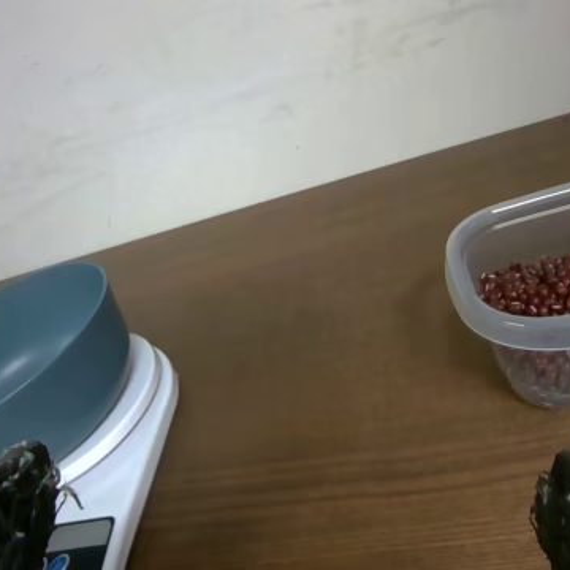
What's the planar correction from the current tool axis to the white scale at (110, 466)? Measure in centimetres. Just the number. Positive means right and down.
(-11.8, 15.7)
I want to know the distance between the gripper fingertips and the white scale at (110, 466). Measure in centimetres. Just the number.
25.4
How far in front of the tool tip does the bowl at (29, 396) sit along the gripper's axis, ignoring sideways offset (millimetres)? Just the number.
140
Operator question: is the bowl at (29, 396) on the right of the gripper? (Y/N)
N
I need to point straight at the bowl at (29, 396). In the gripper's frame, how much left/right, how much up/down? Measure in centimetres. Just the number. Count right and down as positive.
(-14.1, 8.9)
